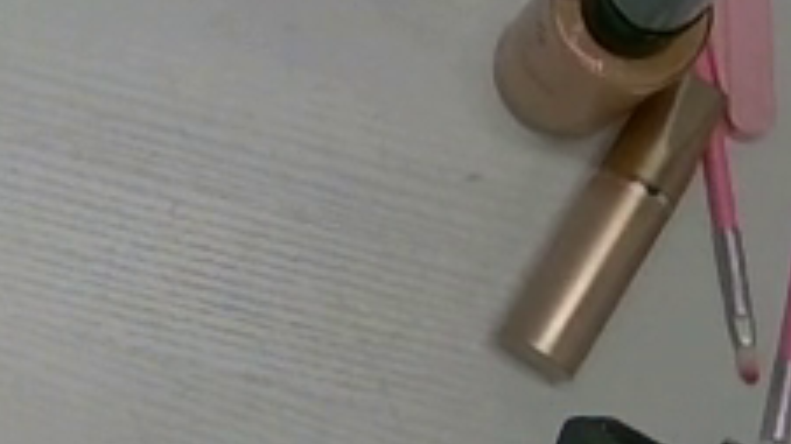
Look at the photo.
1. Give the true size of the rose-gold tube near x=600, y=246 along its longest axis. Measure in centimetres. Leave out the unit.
7.9
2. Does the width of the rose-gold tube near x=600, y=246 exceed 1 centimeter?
yes
